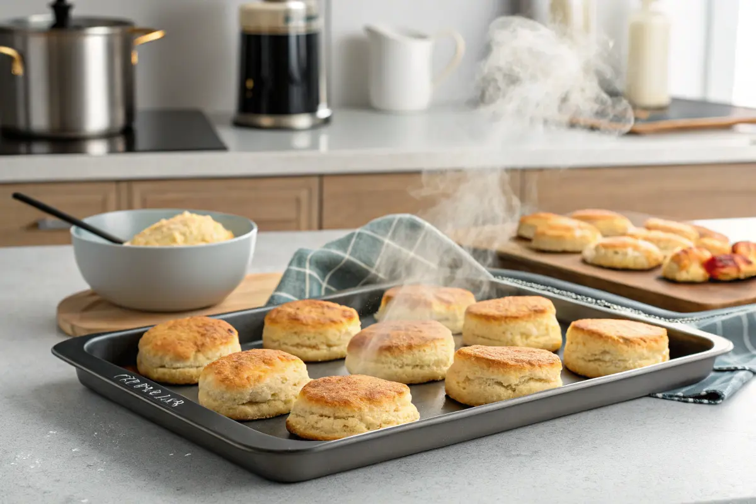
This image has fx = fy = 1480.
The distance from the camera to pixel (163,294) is 118 cm.
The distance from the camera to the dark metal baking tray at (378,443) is 89 cm.
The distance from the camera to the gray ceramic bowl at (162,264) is 116 cm.
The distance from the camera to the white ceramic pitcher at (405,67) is 237 cm.
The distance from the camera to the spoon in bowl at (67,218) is 120 cm.
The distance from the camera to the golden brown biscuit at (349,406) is 91 cm.
